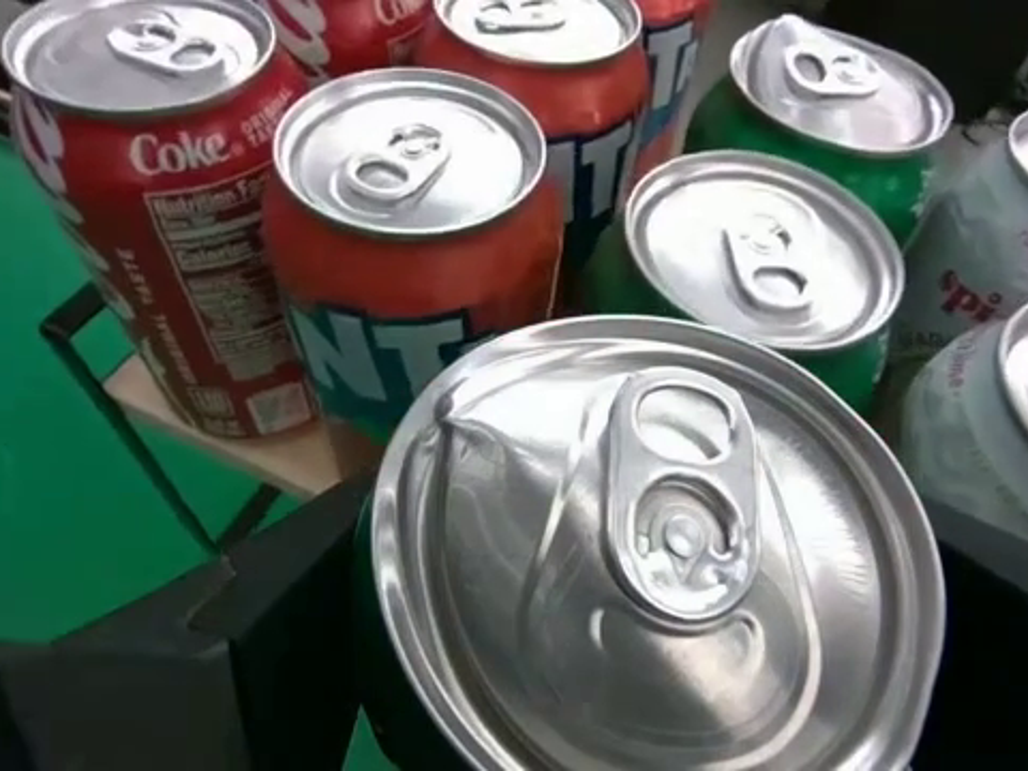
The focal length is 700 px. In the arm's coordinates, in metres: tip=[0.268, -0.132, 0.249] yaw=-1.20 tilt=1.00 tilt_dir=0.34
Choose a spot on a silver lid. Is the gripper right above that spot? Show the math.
Silver lid: at (656, 560)
Spot straight below the gripper: (627, 498)
Gap right in the image ≈ -0.002 m
Gap up in the image ≈ -0.023 m
Image right, in the arm's axes = (cos(yaw), sin(yaw)) = (cos(-1.20), sin(-1.20)) = (0.362, -0.932)
Image up, in the arm's axes = (-sin(yaw), cos(yaw)) = (0.932, 0.362)
Move = gap right * image right + gap up * image up = -0.002 * (0.362, -0.932) + (-0.023) * (0.932, 0.362) = (-0.022, -0.006) m
Goal = tip + move = (0.268, -0.132) + (-0.022, -0.006) = (0.246, -0.138) m
Length of the move = sqrt((-0.022)^2 + (-0.006)^2) = 0.023 m
Lined up (within 0.02 m)? 0.023 >= 0.02, so no
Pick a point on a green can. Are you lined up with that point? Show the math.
Green can: at (746, 249)
Spot straight below the gripper: (627, 498)
Gap right in the image ≈ 0.024 m
Gap up in the image ≈ 0.047 m
Image right, in the arm's axes = (cos(yaw), sin(yaw)) = (cos(-1.20), sin(-1.20)) = (0.362, -0.932)
Image up, in the arm's axes = (-sin(yaw), cos(yaw)) = (0.932, 0.362)
Move = gap right * image right + gap up * image up = 0.024 * (0.362, -0.932) + 0.047 * (0.932, 0.362) = (0.052, -0.005) m
Goal = tip + move = (0.268, -0.132) + (0.052, -0.005) = (0.320, -0.137) m
Length of the move = sqrt(0.052^2 + (-0.005)^2) = 0.052 m
Lined up (within 0.02 m)? 0.052 >= 0.02, so no
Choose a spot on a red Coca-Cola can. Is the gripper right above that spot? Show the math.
Red Coca-Cola can: at (345, 35)
Spot straight below the gripper: (627, 498)
Gap right in the image ≈ -0.068 m
Gap up in the image ≈ 0.131 m
Image right, in the arm's axes = (cos(yaw), sin(yaw)) = (cos(-1.20), sin(-1.20)) = (0.362, -0.932)
Image up, in the arm's axes = (-sin(yaw), cos(yaw)) = (0.932, 0.362)
Move = gap right * image right + gap up * image up = -0.068 * (0.362, -0.932) + 0.131 * (0.932, 0.362) = (0.097, 0.111) m
Goal = tip + move = (0.268, -0.132) + (0.097, 0.111) = (0.365, -0.021) m
Length of the move = sqrt(0.097^2 + 0.111^2) = 0.147 m
Lined up (within 0.02 m)? 0.147 >= 0.02, so no
